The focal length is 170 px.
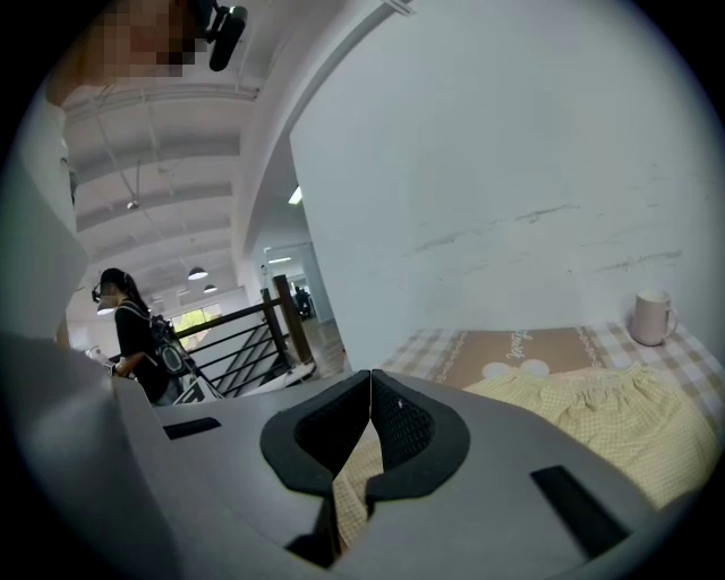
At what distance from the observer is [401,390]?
0.081 metres

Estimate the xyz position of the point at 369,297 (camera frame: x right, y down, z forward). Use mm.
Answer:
(1, 43, 755)

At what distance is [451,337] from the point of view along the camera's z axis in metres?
0.478

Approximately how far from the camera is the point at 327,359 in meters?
2.543

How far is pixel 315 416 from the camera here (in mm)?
62

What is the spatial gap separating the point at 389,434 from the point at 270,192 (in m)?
2.160

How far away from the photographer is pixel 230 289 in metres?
4.339

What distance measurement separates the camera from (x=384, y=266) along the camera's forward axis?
653 millimetres

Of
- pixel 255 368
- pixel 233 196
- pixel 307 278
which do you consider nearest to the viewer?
pixel 255 368

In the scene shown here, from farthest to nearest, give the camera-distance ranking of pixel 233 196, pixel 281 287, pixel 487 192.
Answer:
1. pixel 233 196
2. pixel 281 287
3. pixel 487 192

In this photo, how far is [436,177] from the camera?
42.6 cm

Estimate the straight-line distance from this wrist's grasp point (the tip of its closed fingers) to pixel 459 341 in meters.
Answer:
0.434

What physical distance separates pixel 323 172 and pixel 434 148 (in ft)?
1.927

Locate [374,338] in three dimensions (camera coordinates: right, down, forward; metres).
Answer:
(0.022, 0.244, 0.807)

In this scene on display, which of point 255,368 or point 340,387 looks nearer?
point 340,387

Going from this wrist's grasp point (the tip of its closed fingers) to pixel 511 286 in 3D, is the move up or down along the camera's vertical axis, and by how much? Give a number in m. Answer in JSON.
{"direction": "up", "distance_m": 0.058}

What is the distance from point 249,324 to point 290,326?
0.931 metres

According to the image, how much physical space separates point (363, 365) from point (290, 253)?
167.60 inches

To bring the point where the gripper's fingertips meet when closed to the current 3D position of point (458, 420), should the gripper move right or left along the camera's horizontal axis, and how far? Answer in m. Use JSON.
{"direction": "right", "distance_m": 0.043}

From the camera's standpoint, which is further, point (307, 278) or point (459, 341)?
point (307, 278)

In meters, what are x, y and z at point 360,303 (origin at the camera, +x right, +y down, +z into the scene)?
(-0.043, 0.073, 0.813)

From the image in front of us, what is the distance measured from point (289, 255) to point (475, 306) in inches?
185.79

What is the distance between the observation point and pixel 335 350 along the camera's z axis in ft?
9.255

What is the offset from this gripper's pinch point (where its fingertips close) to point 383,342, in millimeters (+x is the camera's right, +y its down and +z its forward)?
(70, 201, 662)

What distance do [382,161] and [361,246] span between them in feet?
1.112

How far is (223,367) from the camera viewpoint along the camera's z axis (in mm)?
2104

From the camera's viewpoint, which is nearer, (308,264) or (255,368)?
(255,368)
